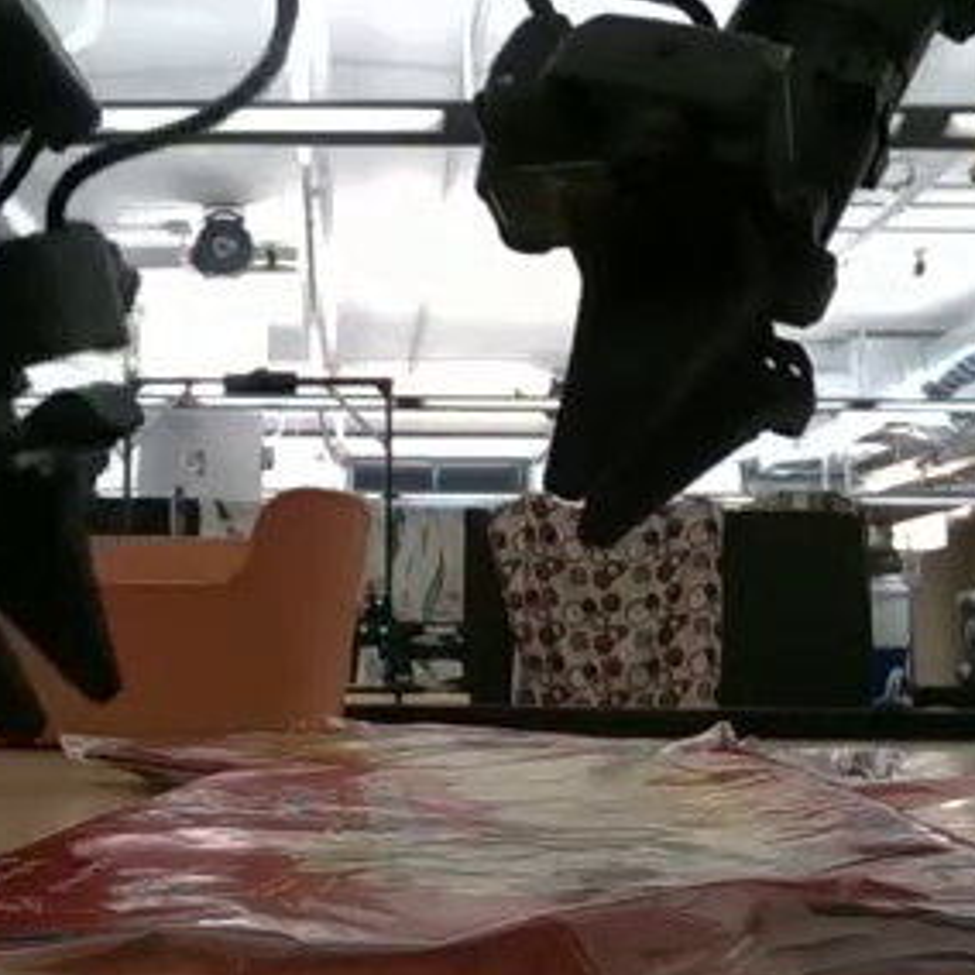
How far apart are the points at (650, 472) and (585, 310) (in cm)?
6.6
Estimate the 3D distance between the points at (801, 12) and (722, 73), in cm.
9.5
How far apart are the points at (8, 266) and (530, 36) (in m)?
0.170
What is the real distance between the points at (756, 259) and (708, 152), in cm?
3.5
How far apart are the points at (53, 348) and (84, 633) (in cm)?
10.3
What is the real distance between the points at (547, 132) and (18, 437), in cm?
18.2
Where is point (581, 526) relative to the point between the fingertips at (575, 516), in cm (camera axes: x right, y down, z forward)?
0.6, 0.2, 1.9
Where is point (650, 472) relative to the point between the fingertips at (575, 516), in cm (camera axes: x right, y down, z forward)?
2.7, -1.4, 1.8
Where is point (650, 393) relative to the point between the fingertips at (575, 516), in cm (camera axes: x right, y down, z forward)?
1.3, -3.1, -3.3
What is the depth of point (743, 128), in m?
0.240
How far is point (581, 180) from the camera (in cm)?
34.5
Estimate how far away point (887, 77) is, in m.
0.308
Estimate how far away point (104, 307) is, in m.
0.307
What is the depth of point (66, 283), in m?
0.291
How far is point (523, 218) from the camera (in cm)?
37.0
